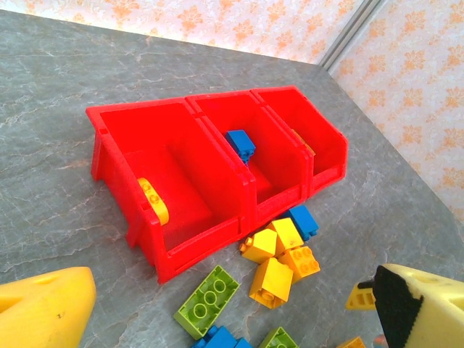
(1) How much should the end effector move right or left, up or down, and forward or back to get to the green brick @ x=197, y=315?
Solution: Move the gripper 3.2 cm left, 16.4 cm down and 11.4 cm forward.
(2) The gripper must shift which way to line up with the orange-yellow brick @ x=299, y=259, left or right?
Solution: It's right for the orange-yellow brick @ x=299, y=259.
(3) What's the lateral misalignment of the blue brick @ x=307, y=226 relative to the jaws?
Solution: Probably 9.8 cm right.
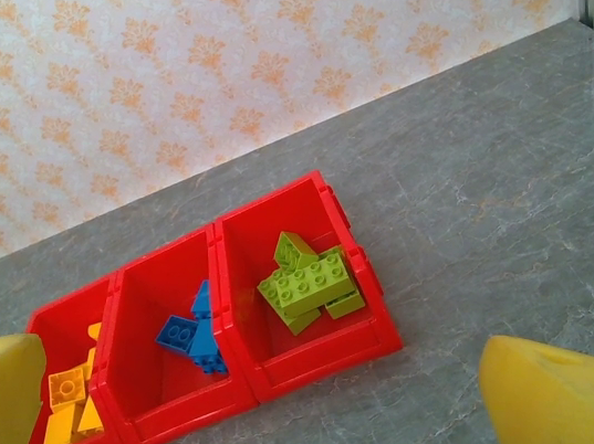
(4) The gripper must shift which way to line up with the green brick @ x=293, y=253, left or right?
Solution: It's right for the green brick @ x=293, y=253.
(5) What's the lateral misalignment of the green lego @ x=298, y=324 relative to the jaws?
Solution: Probably 3.1 cm right.
